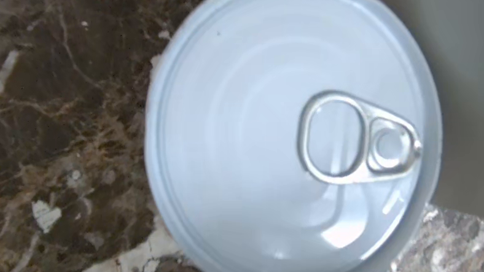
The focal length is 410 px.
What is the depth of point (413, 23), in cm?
11.5
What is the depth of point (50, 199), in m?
0.14
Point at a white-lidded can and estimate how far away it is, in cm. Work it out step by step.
Pixel: (296, 110)
Endpoints: (145, 137), (441, 137)
Span in pixels = 441 - 145 = 296 px
Physical span ≈ 7.4 cm
Distance = focal length · physical span / span in pixels = 410 · 7.4 / 296 = 10.2 cm
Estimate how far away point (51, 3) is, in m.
0.15
